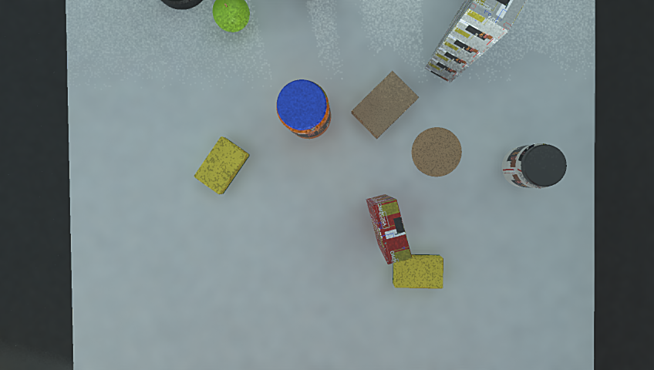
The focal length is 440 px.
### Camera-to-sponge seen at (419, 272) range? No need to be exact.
814 millimetres

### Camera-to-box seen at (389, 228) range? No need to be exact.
654 millimetres

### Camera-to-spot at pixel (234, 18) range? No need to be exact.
792 millimetres

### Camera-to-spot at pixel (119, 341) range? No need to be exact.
870 millimetres

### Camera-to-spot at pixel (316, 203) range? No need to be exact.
849 millimetres

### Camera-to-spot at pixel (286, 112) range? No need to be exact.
702 millimetres

